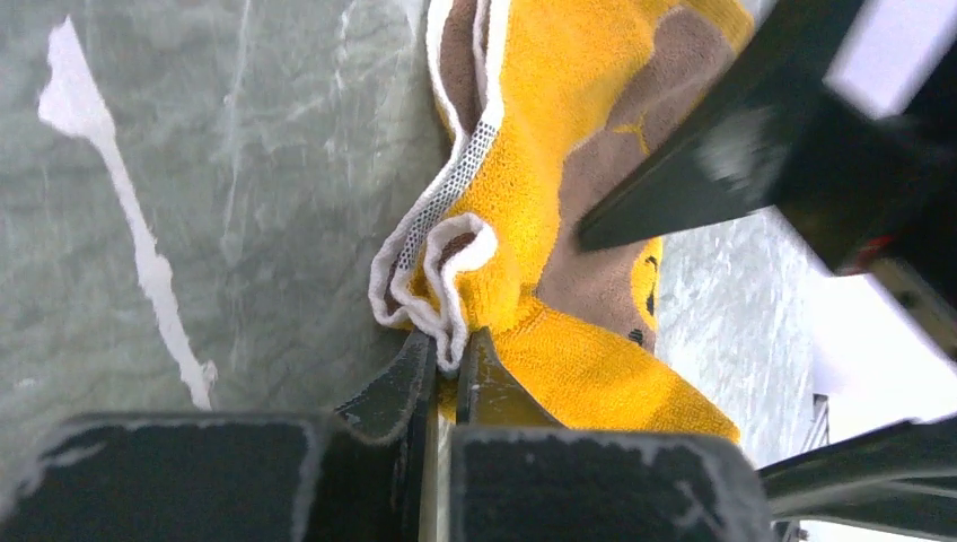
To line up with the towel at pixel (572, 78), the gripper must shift right.
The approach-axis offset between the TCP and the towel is 8.3 cm.
